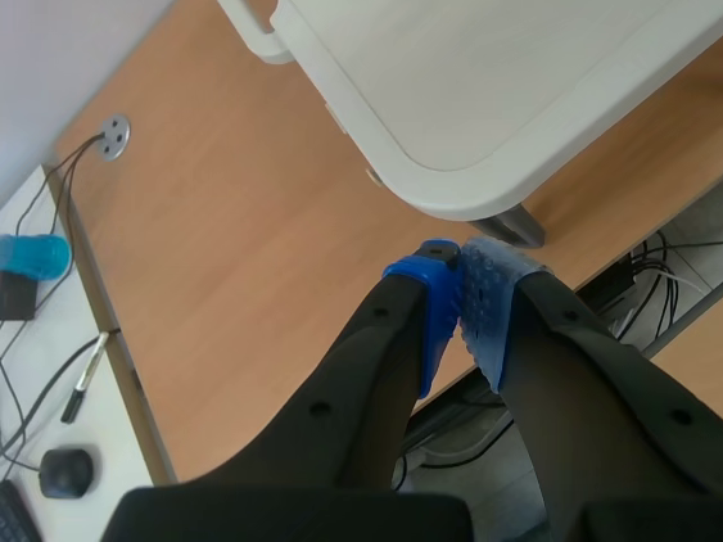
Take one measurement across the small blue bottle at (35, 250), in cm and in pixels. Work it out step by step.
Physical size ≈ 6.4 cm
Edges: (35, 235), (35, 279)
Apparent size = 279 − 235 = 44 px
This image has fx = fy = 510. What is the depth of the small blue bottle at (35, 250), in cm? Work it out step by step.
Distance = focal length × physical size ÷ apparent size = 510 × 6.4 ÷ 44 = 74.2 cm
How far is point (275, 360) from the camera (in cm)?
57.8
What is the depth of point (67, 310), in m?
0.728
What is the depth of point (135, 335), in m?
0.678
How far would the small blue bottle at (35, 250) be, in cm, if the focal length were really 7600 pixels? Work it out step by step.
Distance = focal length × physical size ÷ apparent size = 7600 × 6.4 ÷ 44 = 1105.5 cm
